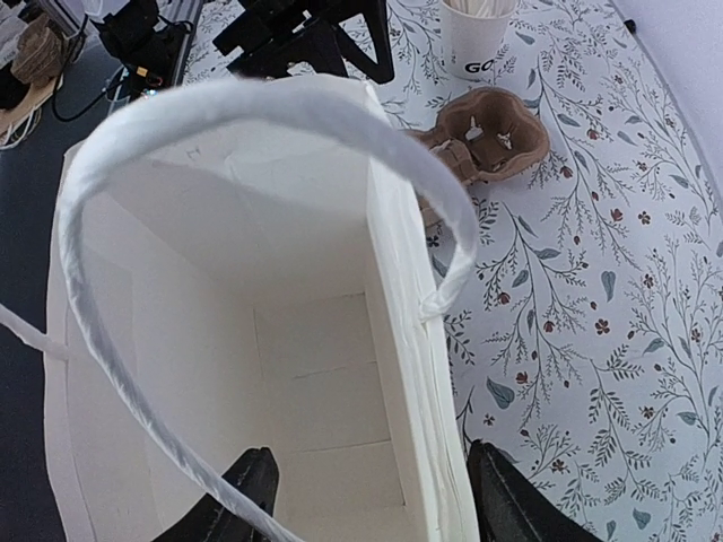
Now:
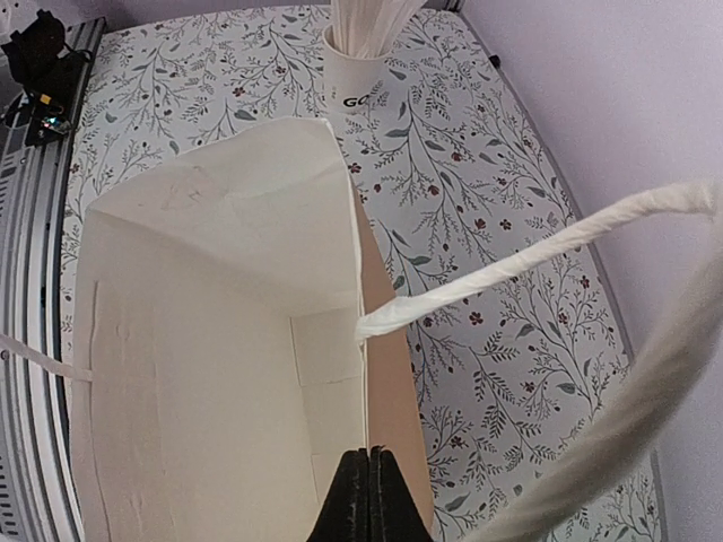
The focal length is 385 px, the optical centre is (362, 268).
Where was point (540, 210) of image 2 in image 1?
[682, 203]
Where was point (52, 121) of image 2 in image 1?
[152, 93]
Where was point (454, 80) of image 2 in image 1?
[588, 46]
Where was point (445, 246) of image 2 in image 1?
[576, 239]
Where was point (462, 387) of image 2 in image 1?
[576, 406]
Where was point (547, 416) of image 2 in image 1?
[660, 447]
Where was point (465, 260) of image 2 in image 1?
[598, 257]
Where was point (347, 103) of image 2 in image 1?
[469, 68]
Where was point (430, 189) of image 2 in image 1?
[563, 170]
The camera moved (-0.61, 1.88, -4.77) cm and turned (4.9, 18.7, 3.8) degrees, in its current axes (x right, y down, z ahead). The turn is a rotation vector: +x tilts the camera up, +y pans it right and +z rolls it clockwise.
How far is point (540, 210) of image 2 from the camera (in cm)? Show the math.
Match in image 1: (682, 203)
Lens distortion: too large to triangulate
Estimated depth ≈ 51.0 cm
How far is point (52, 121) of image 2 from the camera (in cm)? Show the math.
Match in image 1: (152, 93)
Lens distortion: too large to triangulate
Estimated depth ≈ 39.4 cm
